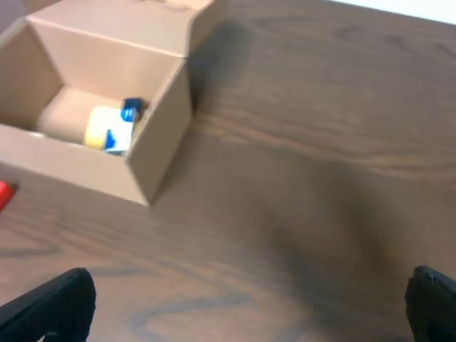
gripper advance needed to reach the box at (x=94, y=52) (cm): 32.4
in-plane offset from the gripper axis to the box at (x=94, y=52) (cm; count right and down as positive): -17.9, -4.6
